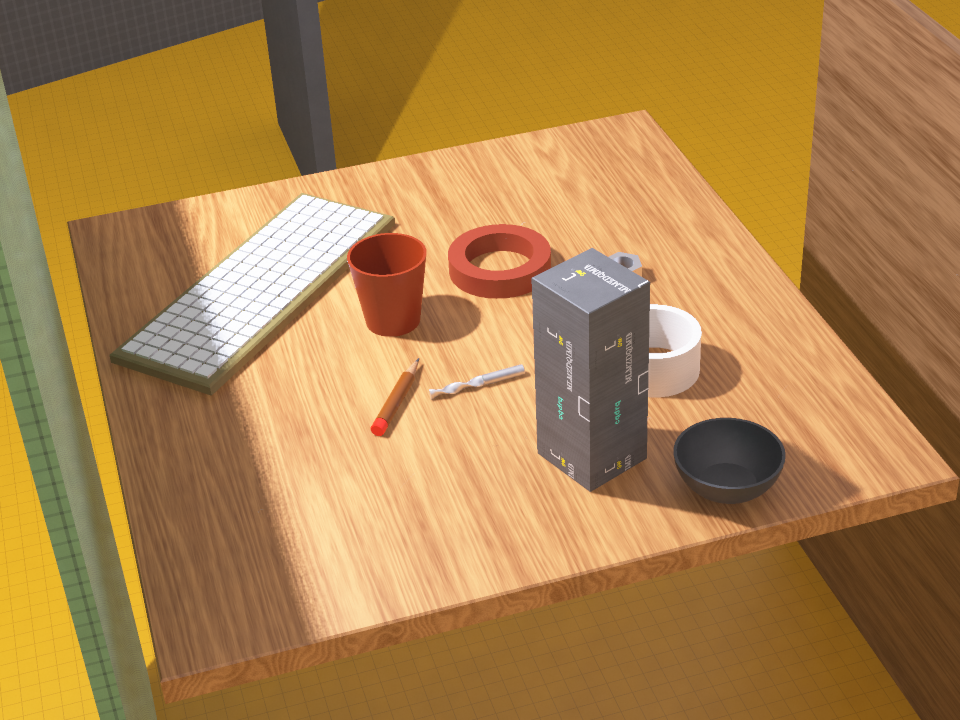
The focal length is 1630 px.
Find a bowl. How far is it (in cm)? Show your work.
Location: (729, 459)
Opposite edges: (675, 461), (784, 461)
Size in pixels = 784 − 675 = 109 px
True size ≈ 9.9 cm
Distance = focal length × true size ÷ size in pixels = 1630 × 9.9 ÷ 109 = 148.0 cm
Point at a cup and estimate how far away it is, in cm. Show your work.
Location: (391, 293)
Opposite edges: (387, 233), (387, 336)
Size in pixels = 336 − 233 = 103 px
True size ≈ 11.0 cm
Distance = focal length × true size ÷ size in pixels = 1630 × 11.0 ÷ 103 = 174.1 cm
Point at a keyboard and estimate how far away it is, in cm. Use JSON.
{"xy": [250, 294], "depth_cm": 176.5}
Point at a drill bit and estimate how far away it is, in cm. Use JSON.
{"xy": [480, 380], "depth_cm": 163.9}
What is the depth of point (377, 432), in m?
1.583
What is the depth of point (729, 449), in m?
1.526
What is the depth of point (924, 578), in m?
2.175
